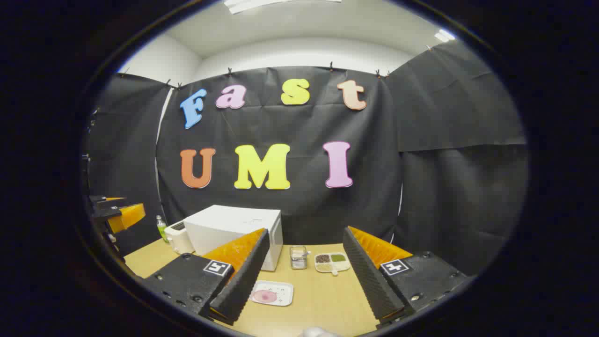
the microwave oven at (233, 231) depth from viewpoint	47.7 cm
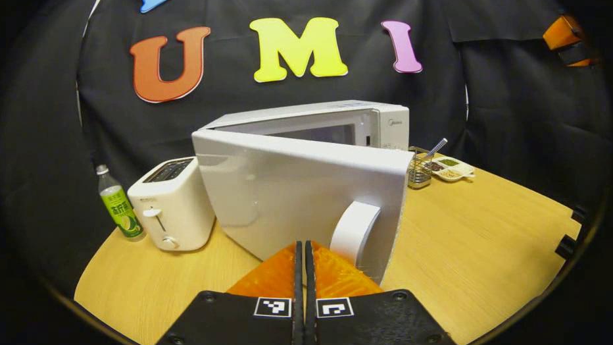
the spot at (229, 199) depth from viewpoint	27.0 cm
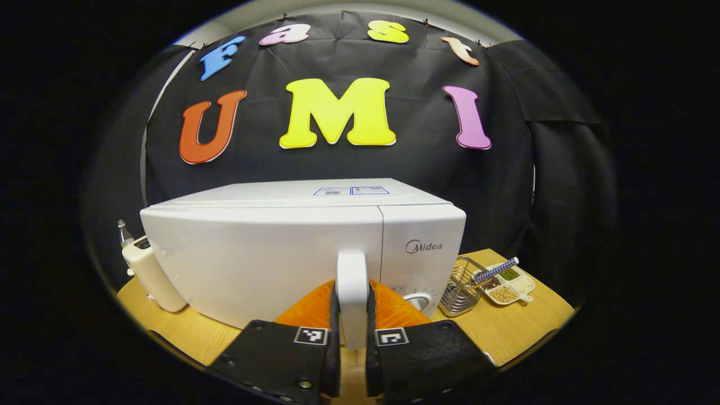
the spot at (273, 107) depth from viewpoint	43.1 cm
